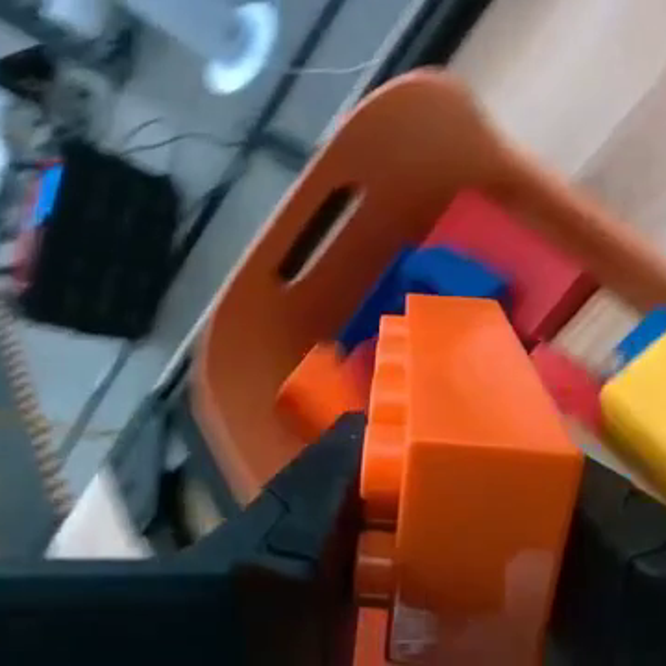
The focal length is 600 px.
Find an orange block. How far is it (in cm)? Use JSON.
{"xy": [472, 459], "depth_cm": 6.6}
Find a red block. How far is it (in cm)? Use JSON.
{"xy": [478, 230], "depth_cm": 21.9}
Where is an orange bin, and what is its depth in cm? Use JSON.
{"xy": [415, 148], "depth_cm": 21.4}
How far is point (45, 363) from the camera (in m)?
2.313
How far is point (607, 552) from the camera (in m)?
0.062
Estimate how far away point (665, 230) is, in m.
0.213
